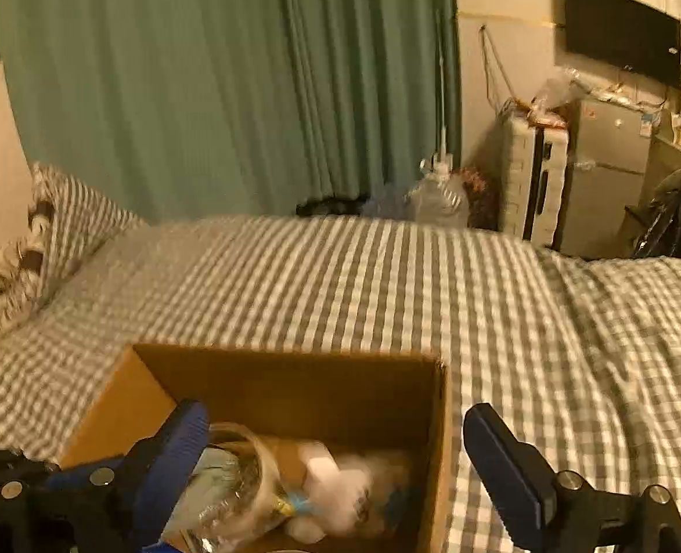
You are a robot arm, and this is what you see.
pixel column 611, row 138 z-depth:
117.1 cm
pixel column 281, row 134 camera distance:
182.5 cm
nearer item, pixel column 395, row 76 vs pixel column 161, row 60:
pixel column 161, row 60
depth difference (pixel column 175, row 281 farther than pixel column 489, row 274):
8.1 cm
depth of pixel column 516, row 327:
32.5 cm
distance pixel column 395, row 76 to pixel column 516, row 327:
183.5 cm
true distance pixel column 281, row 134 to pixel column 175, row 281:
156.3 cm
